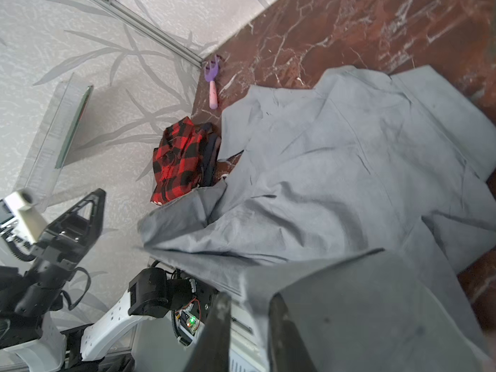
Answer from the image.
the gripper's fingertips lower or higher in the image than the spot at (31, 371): higher
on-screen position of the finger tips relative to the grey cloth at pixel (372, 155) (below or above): below
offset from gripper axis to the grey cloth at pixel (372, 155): 0.187 m to the right, then 0.057 m down
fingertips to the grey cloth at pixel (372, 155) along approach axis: 0.252 m
